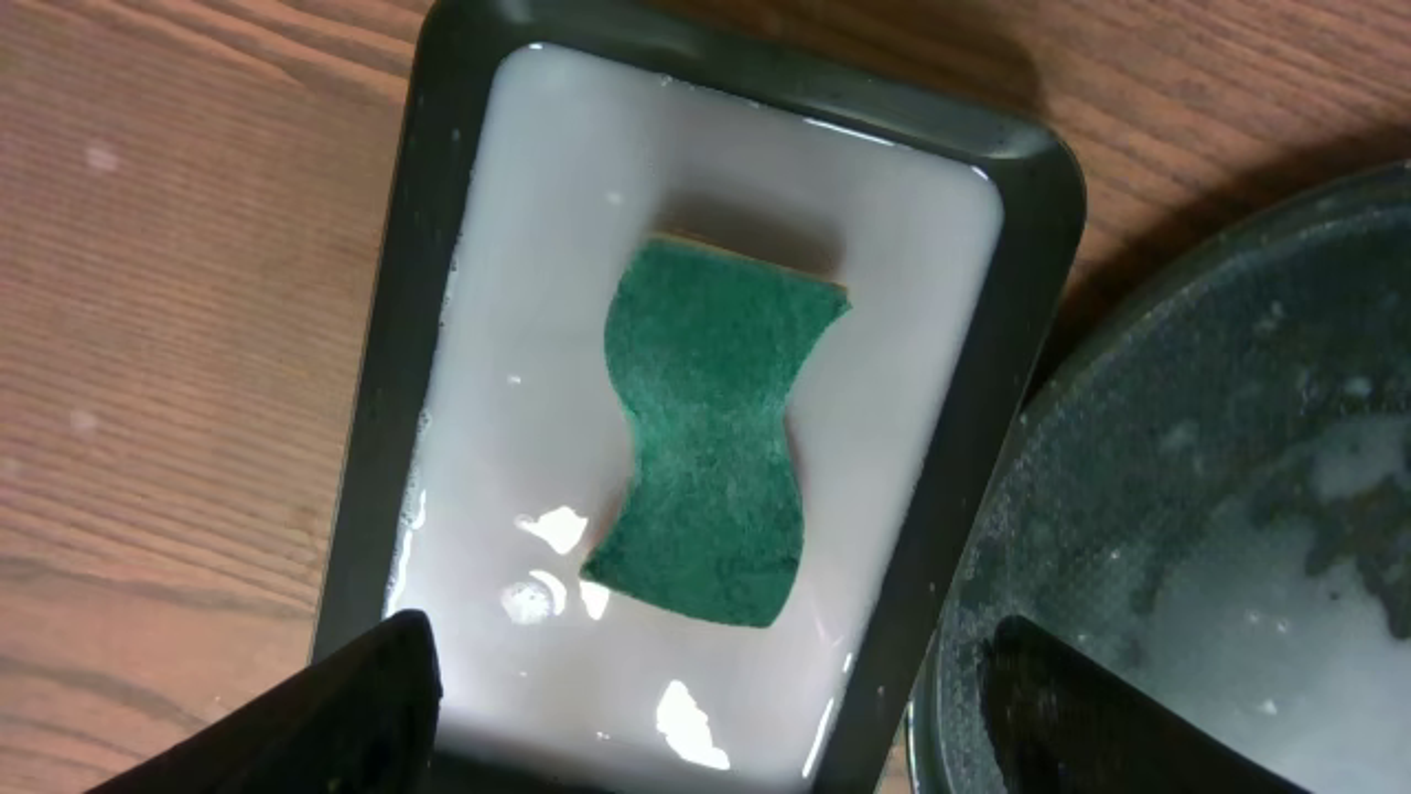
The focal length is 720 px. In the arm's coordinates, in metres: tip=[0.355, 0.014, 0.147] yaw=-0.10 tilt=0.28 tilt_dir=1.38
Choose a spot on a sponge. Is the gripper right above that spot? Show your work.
Sponge: pixel (717, 318)
Spot straight below the gripper: (695, 436)
Error right in the image ≈ 0.006 m
Error up in the image ≈ 0.036 m
Image right, in the arm's axes = (cos(yaw), sin(yaw)) = (cos(-0.10), sin(-0.10)) = (0.995, -0.100)
Image up, in the arm's axes = (-sin(yaw), cos(yaw)) = (0.100, 0.995)
Move = error right × image right + error up × image up = 0.006 × (0.995, -0.100) + 0.036 × (0.100, 0.995) = (0.010, 0.035) m
Goal = tip + move = (0.355, 0.014) + (0.010, 0.035) = (0.365, 0.049) m
Distance to move = √(0.010² + 0.035²) = 0.036 m
Lined up (within 0.02 m)? 0.036 ≥ 0.02, so no
